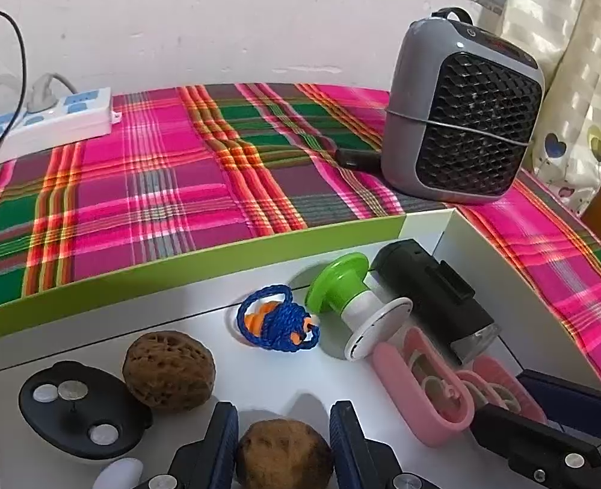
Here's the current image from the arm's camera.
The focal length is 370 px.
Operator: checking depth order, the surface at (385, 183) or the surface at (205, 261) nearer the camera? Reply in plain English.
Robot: The surface at (205, 261) is closest.
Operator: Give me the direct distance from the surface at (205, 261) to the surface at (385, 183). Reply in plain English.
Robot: Estimated: 16.9 centimetres.
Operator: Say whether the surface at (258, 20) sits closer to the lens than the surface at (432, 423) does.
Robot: No
